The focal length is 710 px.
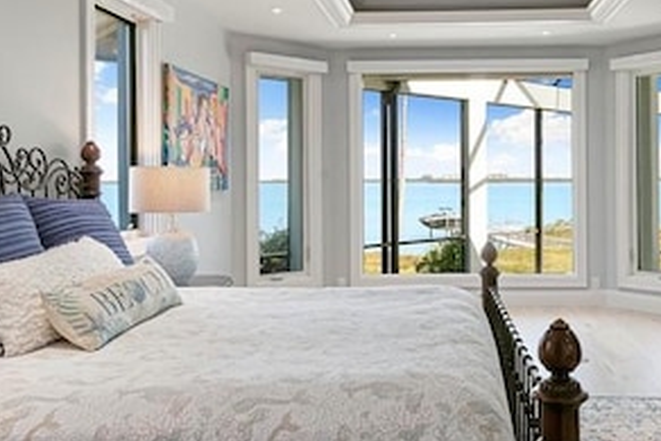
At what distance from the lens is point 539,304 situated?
6402mm

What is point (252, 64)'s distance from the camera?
20.1ft

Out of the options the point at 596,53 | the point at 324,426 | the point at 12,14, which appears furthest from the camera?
the point at 596,53

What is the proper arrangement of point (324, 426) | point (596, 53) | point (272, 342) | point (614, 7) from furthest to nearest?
point (596, 53)
point (614, 7)
point (272, 342)
point (324, 426)

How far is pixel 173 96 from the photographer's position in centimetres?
484

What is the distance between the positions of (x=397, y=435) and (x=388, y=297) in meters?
1.23

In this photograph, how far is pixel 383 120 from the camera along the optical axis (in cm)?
689

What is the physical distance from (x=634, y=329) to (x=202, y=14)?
4.14m

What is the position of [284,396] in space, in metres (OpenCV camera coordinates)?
(-0.09, 0.38, 1.58)

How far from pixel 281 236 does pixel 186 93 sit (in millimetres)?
1925

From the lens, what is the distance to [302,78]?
6.59 m

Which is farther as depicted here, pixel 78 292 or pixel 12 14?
pixel 12 14

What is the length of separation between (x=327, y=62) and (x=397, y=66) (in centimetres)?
66

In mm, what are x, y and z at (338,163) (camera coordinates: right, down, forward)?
(100, -543, 6711)

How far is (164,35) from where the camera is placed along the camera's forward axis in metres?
4.81

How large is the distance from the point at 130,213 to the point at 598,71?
430 cm

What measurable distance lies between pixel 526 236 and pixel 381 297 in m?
4.47

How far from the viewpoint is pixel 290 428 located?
1510 millimetres

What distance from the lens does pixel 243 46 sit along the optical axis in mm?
6140

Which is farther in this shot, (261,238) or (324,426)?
(261,238)

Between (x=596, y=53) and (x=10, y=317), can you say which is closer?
(x=10, y=317)

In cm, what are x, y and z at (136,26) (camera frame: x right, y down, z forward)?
(-118, -123, 458)

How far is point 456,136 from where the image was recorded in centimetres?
693
